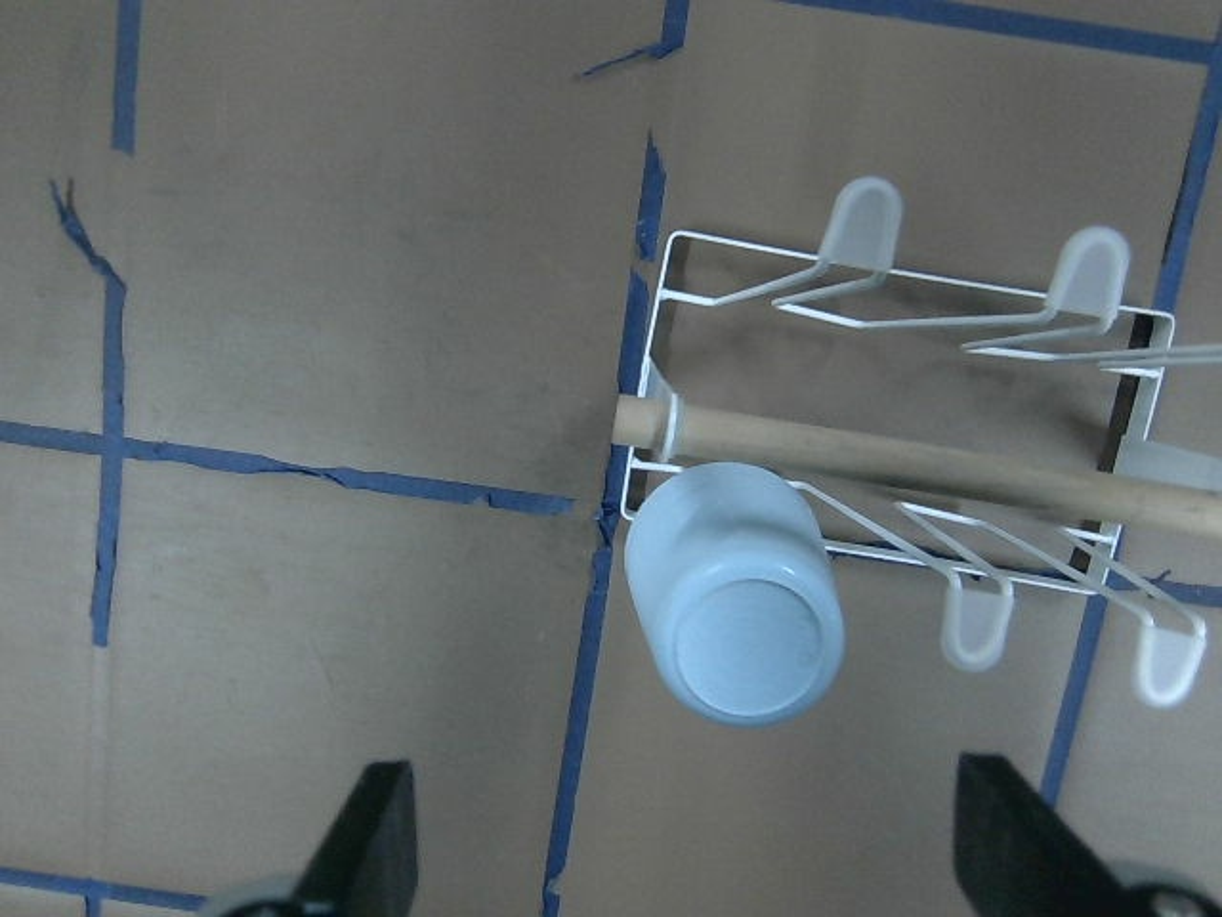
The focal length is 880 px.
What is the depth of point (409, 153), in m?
0.39
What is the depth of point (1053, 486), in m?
0.23
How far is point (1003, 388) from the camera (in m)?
0.41
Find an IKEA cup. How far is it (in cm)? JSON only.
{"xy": [728, 568], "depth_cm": 25.9}
